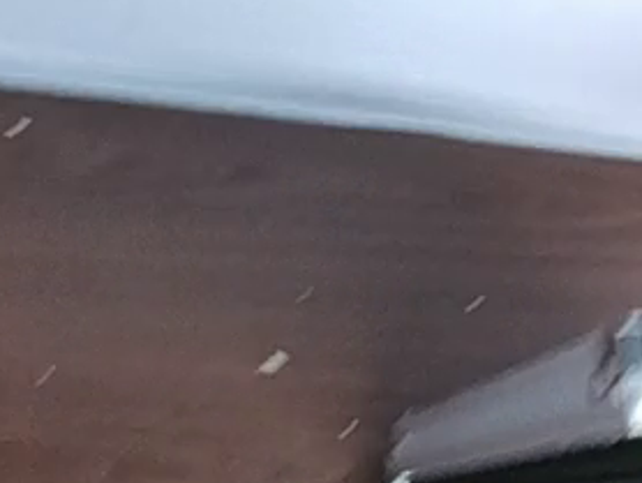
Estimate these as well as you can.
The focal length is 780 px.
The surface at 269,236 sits 18.7 inches from the camera.
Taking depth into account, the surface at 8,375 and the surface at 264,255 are 6.5 inches apart.
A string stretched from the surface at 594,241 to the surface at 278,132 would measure 9.4 inches.
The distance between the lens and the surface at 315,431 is 16.5 inches.
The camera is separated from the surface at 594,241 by 21.2 inches.
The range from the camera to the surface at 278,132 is 20.2 inches.
